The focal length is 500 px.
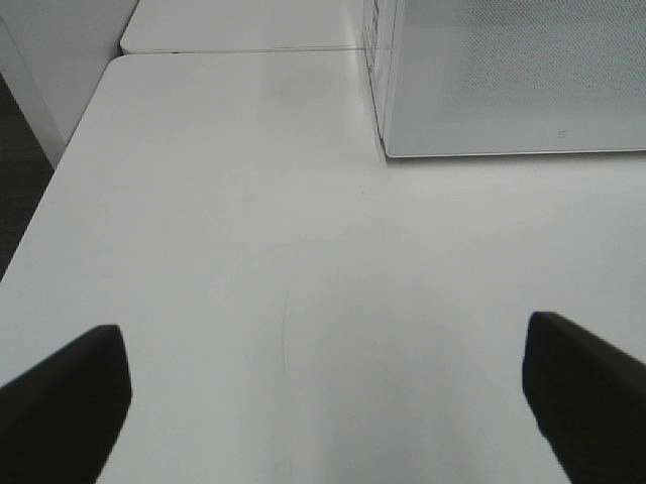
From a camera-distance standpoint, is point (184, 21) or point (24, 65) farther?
point (184, 21)

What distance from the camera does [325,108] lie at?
60.7cm

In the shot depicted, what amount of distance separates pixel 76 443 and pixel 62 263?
15.54 inches

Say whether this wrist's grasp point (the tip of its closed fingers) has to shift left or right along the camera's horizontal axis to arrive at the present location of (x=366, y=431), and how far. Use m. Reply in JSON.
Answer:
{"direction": "right", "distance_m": 0.031}

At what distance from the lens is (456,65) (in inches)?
17.44

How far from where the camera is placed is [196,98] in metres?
0.624

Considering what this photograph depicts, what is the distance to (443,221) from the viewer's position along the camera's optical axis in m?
0.479

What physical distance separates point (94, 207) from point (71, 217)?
2.3 centimetres

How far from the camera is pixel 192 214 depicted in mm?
488

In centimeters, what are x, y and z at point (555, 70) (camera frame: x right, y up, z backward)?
(21.2, 13.6, -45.6)

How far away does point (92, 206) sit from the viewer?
49.7 cm

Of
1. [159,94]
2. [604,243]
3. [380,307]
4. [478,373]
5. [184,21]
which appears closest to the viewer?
[478,373]

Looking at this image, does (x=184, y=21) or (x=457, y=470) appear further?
(x=184, y=21)

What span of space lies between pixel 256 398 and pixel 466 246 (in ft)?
0.753

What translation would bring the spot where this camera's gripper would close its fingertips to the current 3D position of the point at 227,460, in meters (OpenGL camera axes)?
(-0.062, -0.127, -0.211)

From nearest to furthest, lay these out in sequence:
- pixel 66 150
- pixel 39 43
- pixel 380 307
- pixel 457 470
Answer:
pixel 457 470
pixel 380 307
pixel 39 43
pixel 66 150

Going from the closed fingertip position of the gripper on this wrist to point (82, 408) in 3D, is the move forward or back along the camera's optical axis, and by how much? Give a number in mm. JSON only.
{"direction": "back", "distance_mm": 21}

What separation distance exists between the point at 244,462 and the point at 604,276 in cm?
33.0

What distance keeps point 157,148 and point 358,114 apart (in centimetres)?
23.5

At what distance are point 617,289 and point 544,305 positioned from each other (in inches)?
2.62

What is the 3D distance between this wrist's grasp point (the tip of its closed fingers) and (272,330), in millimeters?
285

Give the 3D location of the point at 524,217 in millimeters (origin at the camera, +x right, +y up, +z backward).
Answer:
(195, 3, -480)

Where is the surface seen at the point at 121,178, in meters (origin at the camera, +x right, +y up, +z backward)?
(-0.208, 0.043, -0.523)

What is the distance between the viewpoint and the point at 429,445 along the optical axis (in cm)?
33.7

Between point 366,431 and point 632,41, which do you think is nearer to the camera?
point 366,431

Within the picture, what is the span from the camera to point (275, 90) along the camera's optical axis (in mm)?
635

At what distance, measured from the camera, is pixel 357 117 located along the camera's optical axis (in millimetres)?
593
